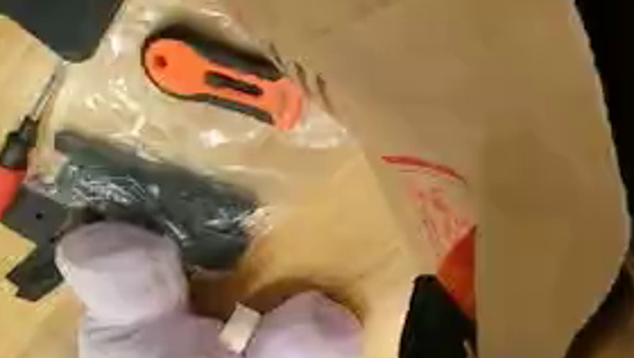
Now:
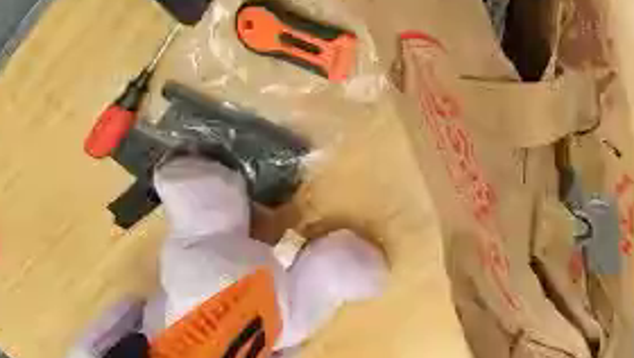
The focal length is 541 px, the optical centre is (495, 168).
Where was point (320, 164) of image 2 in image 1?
[271, 221]
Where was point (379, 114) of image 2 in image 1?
[343, 162]
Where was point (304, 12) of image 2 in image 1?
[236, 42]
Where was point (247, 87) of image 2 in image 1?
[168, 136]
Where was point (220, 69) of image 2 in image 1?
[129, 115]
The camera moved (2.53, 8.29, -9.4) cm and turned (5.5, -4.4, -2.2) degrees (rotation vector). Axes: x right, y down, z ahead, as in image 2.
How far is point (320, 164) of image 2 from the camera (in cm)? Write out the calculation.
Same point in image 1: (271, 221)
Lens distortion: small
Corrected for the turn = (271, 221) rotated by (-5.5, 4.4, 2.2) degrees = (313, 264)
Shift in y = 264 − 164 = 100 px
Pixels from centre = 264 − 168 = 96 px
Depth = (focal length × move down − pixels from centre × move ahead) ÷ shift = (541 × 8.29 − 96 × (-9.4)) ÷ 100 = (4484.89 − (-902.4)) ÷ 100 = 5387.29 ÷ 100 = 53.9 cm
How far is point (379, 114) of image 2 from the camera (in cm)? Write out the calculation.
Same point in image 1: (343, 162)
Lens distortion: small
Corrected for the turn = (343, 162) rotated by (-5.5, 4.4, 2.2) degrees = (386, 209)
Shift in y = 209 − 114 = 95 px
Pixels from centre = 209 − 168 = 41 px
Depth = (focal length × move down − pixels from centre × move ahead) ÷ shift = (541 × 8.29 − 41 × (-9.4)) ÷ 95 = (4484.89 − (-385.4)) ÷ 95 = 4870.29 ÷ 95 = 51.3 cm
